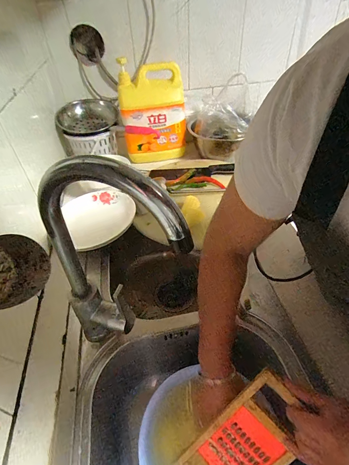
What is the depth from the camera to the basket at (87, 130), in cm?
84.0
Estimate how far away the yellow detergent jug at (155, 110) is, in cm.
79.1
